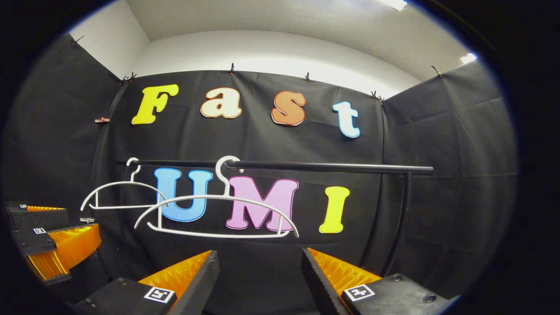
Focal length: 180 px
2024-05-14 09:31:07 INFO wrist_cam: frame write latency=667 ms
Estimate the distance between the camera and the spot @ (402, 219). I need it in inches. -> 9.9
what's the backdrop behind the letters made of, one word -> Fabric
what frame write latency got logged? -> 667 ms
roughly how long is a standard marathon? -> About 42.2 km
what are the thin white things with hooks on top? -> Clothes hangers
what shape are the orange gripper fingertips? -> They are wedge-shaped, tapering to a point.
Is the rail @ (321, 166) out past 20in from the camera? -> No.
